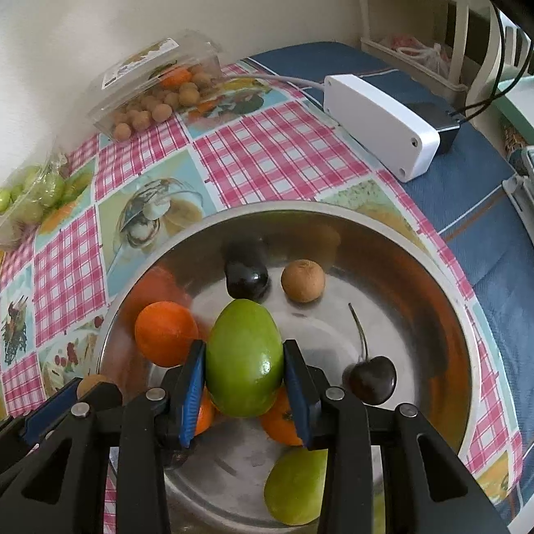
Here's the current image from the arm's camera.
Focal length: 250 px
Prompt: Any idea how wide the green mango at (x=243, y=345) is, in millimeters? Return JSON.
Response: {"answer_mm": 33}

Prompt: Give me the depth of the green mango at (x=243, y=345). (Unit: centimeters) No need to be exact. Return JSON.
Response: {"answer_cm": 10}

